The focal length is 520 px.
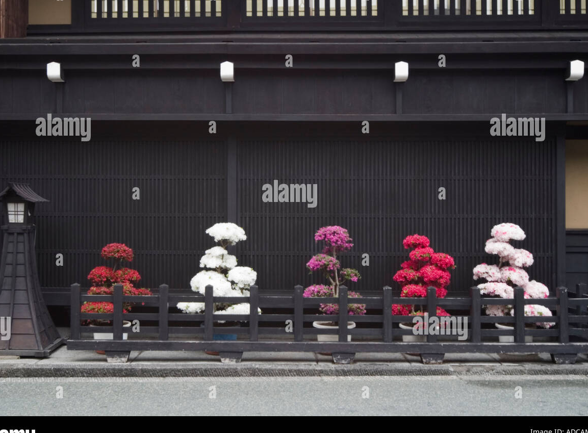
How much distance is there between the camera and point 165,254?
34.2 ft

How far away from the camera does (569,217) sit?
11.2m

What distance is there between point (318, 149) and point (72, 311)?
5.38 meters

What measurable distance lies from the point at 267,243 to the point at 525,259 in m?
4.83

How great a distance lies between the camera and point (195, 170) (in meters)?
10.4

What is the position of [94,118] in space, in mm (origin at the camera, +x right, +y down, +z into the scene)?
(-3792, -1862, 9871)

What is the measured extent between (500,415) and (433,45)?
6.48 m

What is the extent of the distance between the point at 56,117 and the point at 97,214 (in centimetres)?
200

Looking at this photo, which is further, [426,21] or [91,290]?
[426,21]

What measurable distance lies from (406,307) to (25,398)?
613 centimetres

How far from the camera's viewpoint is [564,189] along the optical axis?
10.3m

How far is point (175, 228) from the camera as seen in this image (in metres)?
10.4

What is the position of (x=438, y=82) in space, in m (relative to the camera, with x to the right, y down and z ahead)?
(2.79, -2.58, 10.06)

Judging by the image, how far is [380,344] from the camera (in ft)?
27.7

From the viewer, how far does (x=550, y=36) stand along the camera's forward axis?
10559mm

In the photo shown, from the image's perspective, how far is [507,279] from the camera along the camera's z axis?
951cm

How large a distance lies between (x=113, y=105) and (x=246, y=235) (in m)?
3.62

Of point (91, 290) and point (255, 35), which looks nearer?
point (91, 290)

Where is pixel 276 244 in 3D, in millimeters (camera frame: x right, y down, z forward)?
(-347, 551, 10410)

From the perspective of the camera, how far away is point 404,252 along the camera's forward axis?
10345 mm
